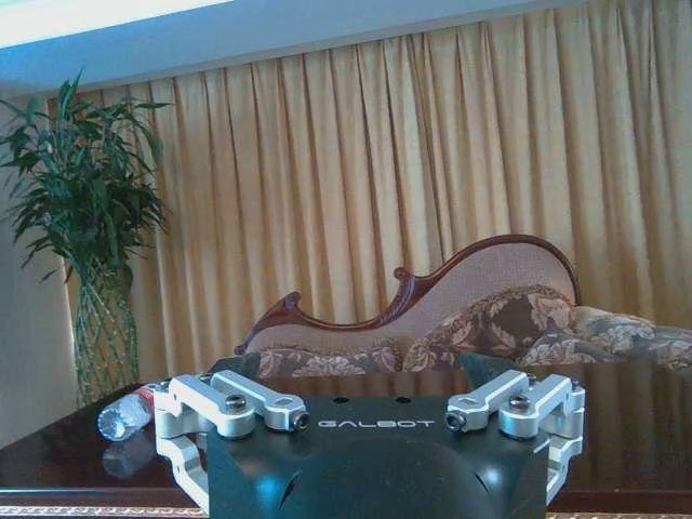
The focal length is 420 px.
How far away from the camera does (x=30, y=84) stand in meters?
2.570

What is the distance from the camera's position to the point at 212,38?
7.524 ft

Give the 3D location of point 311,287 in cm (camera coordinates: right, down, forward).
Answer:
(-19.0, 16.6, 273.8)

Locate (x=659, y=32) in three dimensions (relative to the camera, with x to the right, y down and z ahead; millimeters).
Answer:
(1810, -1302, 2394)

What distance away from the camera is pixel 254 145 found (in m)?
2.770

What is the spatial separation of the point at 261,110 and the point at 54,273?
180.3cm

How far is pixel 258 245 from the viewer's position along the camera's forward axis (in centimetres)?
279.0

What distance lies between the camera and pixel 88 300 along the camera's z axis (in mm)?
2187

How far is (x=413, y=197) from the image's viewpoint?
2.564m

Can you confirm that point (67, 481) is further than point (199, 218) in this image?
No

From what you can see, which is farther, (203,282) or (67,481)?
(203,282)

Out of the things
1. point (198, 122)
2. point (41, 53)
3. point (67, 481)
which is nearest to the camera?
point (67, 481)

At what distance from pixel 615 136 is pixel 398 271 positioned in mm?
1546

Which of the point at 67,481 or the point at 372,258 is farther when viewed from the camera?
the point at 372,258

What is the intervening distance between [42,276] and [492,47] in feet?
10.682

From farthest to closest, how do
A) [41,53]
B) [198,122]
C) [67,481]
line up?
[198,122], [41,53], [67,481]

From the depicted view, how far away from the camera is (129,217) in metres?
2.323

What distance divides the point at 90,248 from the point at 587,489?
2327mm

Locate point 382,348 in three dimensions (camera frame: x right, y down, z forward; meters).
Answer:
(0.188, 0.402, 1.944)

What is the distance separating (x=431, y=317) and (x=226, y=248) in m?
1.490

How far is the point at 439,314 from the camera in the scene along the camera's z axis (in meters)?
2.003

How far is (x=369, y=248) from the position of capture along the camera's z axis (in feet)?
8.709

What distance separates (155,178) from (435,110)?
6.259 ft
